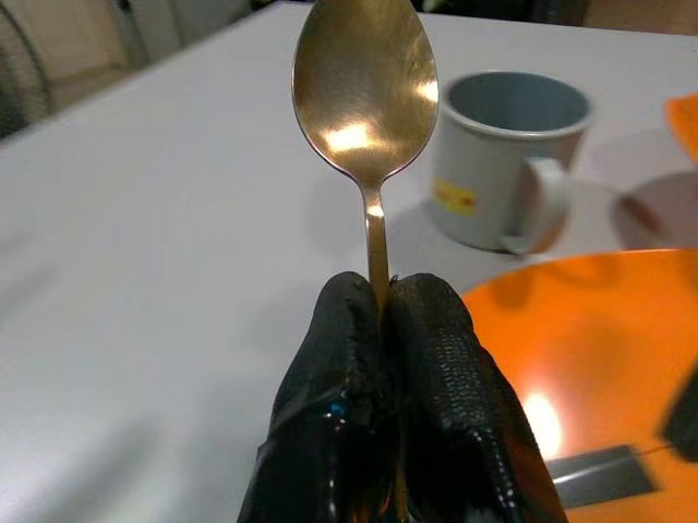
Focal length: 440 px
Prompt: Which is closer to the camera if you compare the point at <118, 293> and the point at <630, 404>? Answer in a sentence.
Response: The point at <118, 293> and the point at <630, 404> differ in depth, and the closer of them is the point at <630, 404>.

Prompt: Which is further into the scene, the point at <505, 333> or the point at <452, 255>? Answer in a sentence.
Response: Depth comparison of the point at <505, 333> and the point at <452, 255>: the farther is the point at <452, 255>.

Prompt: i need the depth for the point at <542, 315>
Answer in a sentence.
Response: The camera sees the point at <542, 315> at a depth of 19.9 centimeters.

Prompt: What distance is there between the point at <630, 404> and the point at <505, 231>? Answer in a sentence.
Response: The vector from the point at <630, 404> to the point at <505, 231> has a length of 9.8 centimeters.

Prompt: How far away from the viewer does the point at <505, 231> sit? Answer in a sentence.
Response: The point at <505, 231> sits 23.2 centimeters from the camera.

